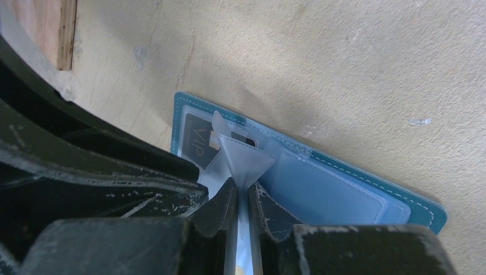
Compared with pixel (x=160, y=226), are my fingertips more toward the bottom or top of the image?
The fingertips are closer to the top edge than pixel (x=160, y=226).
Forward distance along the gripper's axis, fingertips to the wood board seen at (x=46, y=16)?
17.7cm.
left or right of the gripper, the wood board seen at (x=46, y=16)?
That's left.
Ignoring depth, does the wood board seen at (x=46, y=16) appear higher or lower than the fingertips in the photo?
In the photo, the wood board seen at (x=46, y=16) appears higher than the fingertips.
